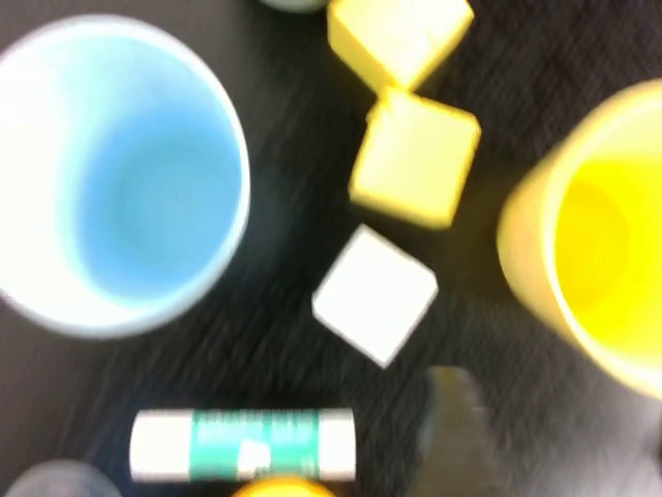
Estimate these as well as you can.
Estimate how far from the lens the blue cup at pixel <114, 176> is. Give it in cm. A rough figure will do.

25 cm

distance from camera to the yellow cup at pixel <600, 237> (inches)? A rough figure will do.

10 in

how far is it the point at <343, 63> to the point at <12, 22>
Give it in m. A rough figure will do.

0.14 m

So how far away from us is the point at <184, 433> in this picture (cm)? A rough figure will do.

23 cm

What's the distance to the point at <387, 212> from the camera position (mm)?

257 mm

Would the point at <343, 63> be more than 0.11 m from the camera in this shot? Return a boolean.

true

